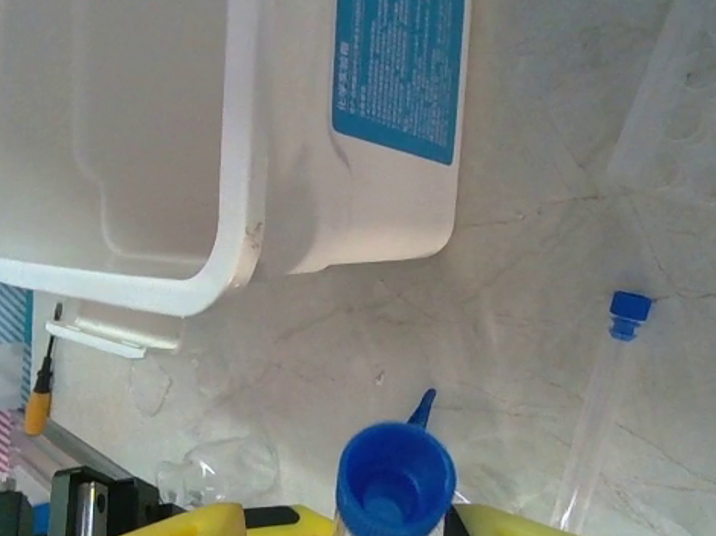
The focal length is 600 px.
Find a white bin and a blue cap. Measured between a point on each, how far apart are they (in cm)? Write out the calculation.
White bin: pixel (168, 154), depth ≈ 40.4 cm
Blue cap: pixel (395, 480), depth ≈ 8.4 cm
Gap across the image ≈ 17.7 cm
Depth gap = 40.4 - 8.4 = 32.0 cm
Distance = √(gap across the image² + depth gap²) = √(17.7² + 32.0²) = 36.6 cm
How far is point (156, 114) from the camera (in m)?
0.395
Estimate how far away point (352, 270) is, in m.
0.377
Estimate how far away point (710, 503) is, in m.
0.251
